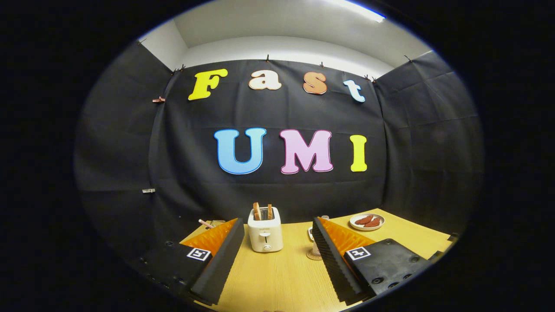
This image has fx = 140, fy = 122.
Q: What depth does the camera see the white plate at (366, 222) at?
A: About 582 mm
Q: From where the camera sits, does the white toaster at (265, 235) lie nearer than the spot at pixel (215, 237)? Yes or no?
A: No
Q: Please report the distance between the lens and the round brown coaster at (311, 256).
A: About 393 mm
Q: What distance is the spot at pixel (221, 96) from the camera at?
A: About 781 mm
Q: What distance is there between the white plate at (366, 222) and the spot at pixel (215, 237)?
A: About 756 mm
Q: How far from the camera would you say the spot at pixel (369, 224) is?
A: About 556 mm
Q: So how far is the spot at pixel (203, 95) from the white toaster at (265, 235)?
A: About 995 mm
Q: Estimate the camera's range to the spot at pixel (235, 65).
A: About 816 mm
